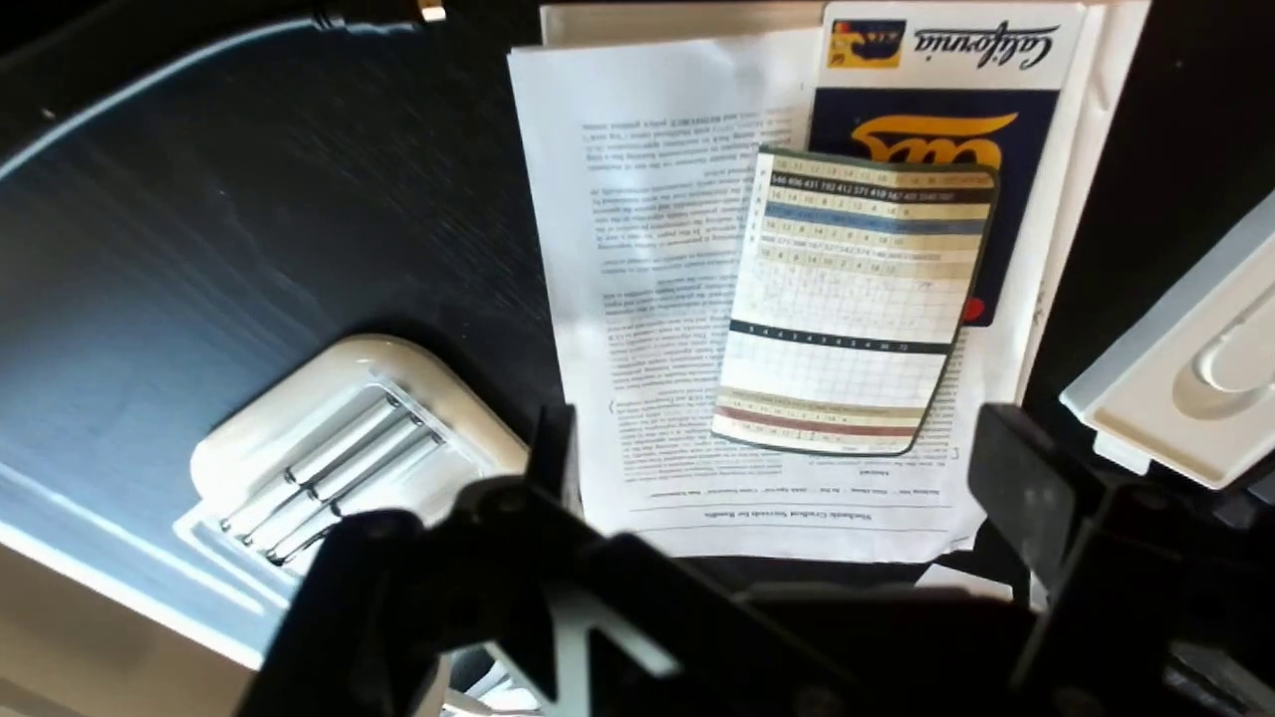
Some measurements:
Query: Was the camera aimed too far left to have the striped scorecard centred?
Result: yes
Query: If the striped scorecard were knocked straight sideways toward the farther of the photo's left and right edges, which edge would it head for, left or right?
Result: left
